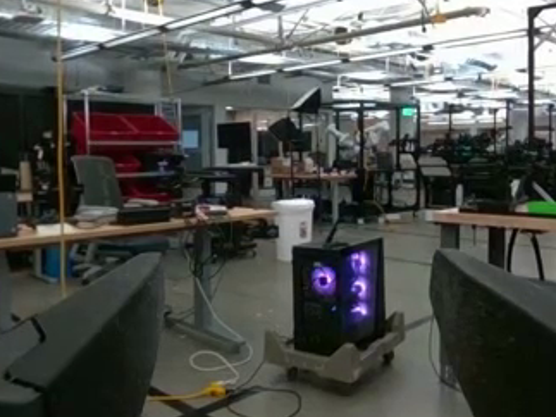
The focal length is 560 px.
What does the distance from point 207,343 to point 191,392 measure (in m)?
0.567

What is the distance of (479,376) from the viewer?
0.091m

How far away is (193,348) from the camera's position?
291.5 centimetres

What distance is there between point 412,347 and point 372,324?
1.070ft

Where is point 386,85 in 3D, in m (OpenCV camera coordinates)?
(0.997, -1.149, 5.189)

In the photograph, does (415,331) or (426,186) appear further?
(426,186)

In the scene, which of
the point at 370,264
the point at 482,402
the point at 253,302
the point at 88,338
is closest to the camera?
the point at 88,338

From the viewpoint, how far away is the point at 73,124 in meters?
4.177

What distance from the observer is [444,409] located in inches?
89.58

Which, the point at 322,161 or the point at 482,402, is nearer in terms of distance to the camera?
the point at 482,402

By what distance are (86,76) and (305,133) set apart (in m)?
2.063

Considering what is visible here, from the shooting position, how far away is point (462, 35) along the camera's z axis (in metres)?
4.993

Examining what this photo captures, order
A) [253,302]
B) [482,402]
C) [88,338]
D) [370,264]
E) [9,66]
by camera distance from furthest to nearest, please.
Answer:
[9,66] → [253,302] → [370,264] → [482,402] → [88,338]

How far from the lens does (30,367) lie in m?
0.060

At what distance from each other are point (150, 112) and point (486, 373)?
5078 millimetres

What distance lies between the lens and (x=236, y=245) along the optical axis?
486.2 cm

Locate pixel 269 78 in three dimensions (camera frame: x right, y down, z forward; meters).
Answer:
(-0.089, -1.229, 5.201)

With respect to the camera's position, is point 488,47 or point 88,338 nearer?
point 88,338

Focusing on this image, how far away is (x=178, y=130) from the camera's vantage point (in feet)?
15.585

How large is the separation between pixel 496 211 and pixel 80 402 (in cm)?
223.2

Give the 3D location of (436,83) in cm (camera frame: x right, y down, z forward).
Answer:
(144.4, -115.2, 515.2)

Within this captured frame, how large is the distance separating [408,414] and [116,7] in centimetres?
401.2

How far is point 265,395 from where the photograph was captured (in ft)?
7.931
